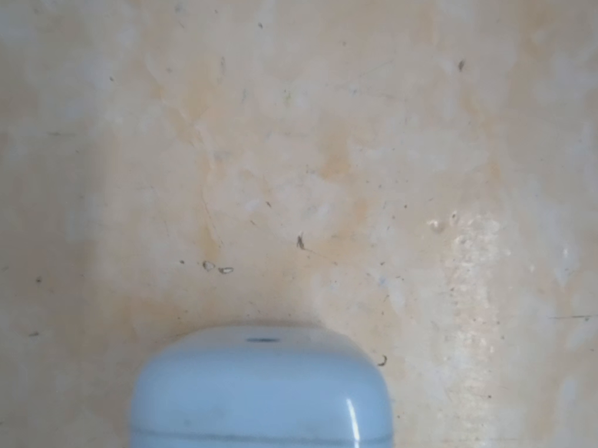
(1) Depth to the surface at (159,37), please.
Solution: 15.5 centimetres.
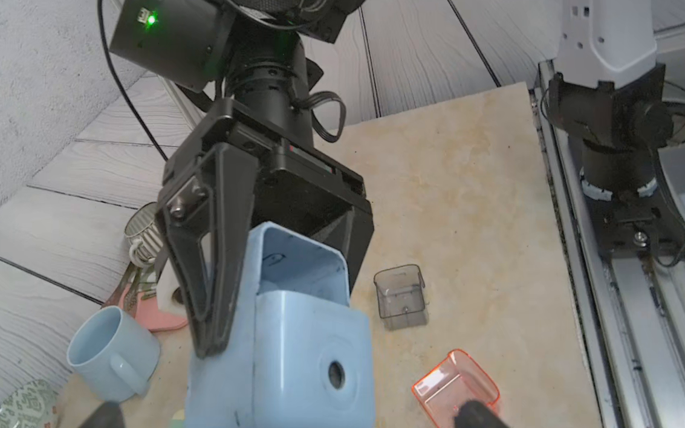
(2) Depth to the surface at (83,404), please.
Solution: 53.8 centimetres.
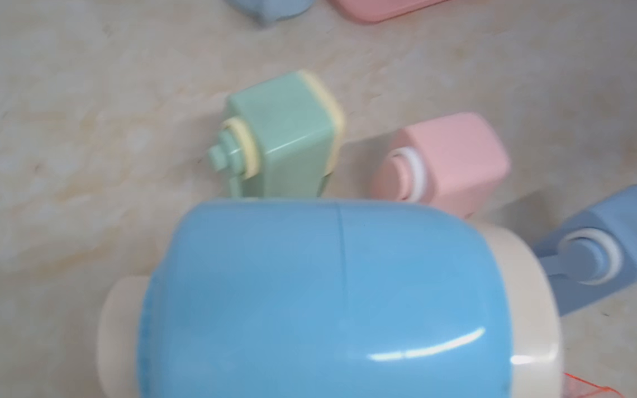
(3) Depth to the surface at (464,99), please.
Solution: 40.6 centimetres.
